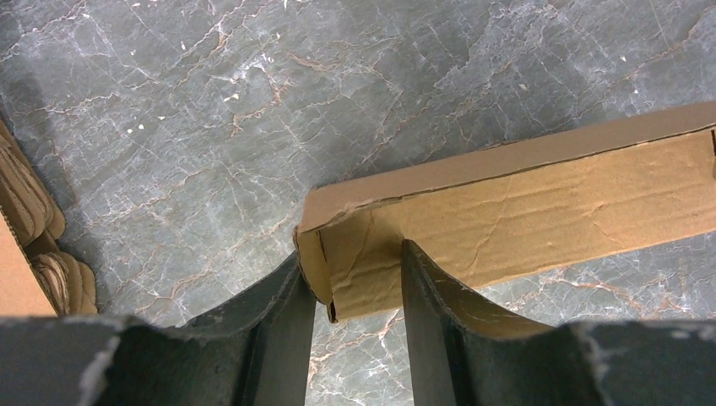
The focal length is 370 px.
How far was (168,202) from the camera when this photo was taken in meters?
0.23

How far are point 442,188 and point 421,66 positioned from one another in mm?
121

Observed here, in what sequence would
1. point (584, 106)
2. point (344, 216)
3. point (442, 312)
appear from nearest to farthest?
point (442, 312), point (344, 216), point (584, 106)

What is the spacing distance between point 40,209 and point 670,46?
406 mm

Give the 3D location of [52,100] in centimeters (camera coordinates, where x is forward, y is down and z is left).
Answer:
(21.8, -6.3, 18.8)

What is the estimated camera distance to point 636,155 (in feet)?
0.50

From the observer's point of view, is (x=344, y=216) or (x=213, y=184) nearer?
(x=344, y=216)

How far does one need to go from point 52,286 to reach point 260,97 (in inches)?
6.08

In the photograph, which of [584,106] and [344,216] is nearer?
[344,216]

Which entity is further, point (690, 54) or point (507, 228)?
point (690, 54)

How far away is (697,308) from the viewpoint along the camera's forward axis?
0.846 ft

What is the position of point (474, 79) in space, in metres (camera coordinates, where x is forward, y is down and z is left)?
(0.237, -0.081, -0.072)

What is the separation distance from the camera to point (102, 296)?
8.90 inches

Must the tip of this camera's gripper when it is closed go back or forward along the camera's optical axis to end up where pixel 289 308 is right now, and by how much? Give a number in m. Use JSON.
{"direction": "back", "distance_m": 0.062}

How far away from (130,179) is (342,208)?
16.1cm

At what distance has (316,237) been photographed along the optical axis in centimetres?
13.5

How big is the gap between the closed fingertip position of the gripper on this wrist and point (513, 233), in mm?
65

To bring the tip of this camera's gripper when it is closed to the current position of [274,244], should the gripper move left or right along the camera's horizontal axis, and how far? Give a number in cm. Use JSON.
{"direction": "left", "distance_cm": 5.5}

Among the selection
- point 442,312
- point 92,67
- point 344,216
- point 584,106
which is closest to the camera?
point 442,312

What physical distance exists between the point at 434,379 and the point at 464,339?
0.03 meters

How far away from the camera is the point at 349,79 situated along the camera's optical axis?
0.23 meters

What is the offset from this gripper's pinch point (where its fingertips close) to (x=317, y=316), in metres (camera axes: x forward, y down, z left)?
(0.088, 0.055, 0.028)

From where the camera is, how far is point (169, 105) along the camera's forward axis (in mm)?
224

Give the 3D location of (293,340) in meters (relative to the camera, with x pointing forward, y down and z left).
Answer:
(0.091, 0.034, 0.018)

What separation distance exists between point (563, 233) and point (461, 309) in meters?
0.10

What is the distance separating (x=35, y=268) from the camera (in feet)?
0.64

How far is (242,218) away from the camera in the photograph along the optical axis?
0.23 m
